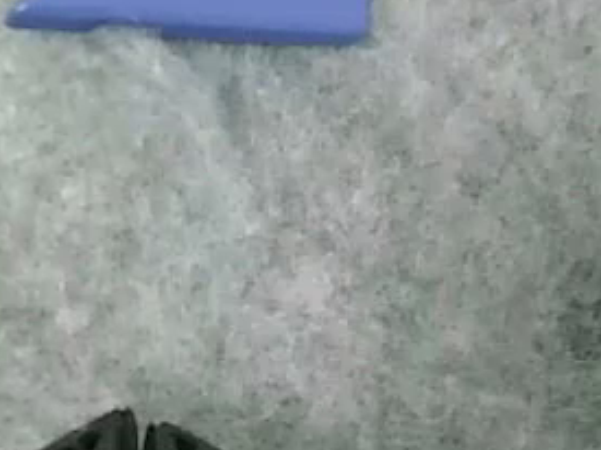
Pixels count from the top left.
The range from the camera to pixel (40, 287) is 13 cm.
Along the camera's viewing axis, pixel (304, 387) is 14 cm out.
The z-distance from the camera to pixel (529, 424) is 15 cm.
The z-distance from the camera to pixel (189, 60) is 14 cm.
In the real scene, pixel (189, 60) and pixel (486, 64) are separated by 4 cm, point to point.
The depth of pixel (130, 306) is 13 cm.
Pixel (486, 64) sits 15 cm from the camera.
